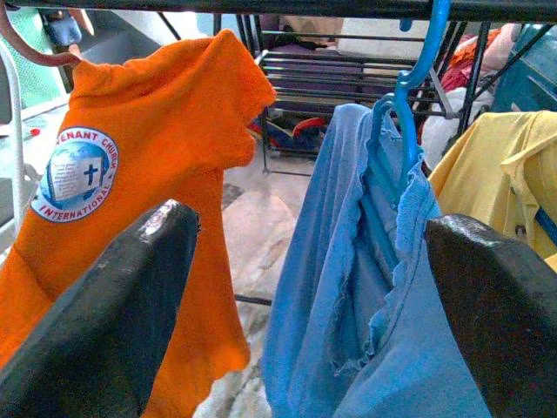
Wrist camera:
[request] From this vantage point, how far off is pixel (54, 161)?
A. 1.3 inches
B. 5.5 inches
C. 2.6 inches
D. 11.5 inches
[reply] D
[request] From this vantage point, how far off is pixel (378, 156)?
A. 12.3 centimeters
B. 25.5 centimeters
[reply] B
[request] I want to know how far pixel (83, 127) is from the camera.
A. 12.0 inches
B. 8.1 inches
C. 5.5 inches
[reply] A
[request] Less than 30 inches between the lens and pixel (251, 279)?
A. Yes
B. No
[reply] B
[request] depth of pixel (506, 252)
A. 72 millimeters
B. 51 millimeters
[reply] A
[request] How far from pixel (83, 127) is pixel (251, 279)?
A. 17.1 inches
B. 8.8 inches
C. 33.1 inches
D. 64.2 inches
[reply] C
